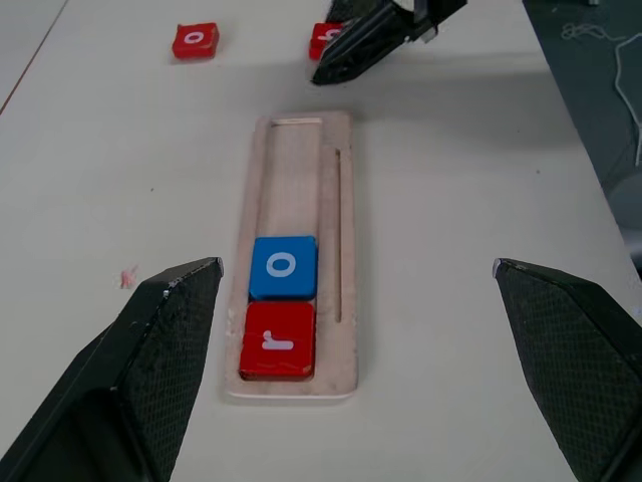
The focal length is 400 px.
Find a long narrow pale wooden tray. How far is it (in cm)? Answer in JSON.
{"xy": [299, 188], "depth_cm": 22.5}
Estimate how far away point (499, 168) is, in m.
0.228
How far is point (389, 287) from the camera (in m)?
0.194
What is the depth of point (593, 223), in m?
0.205
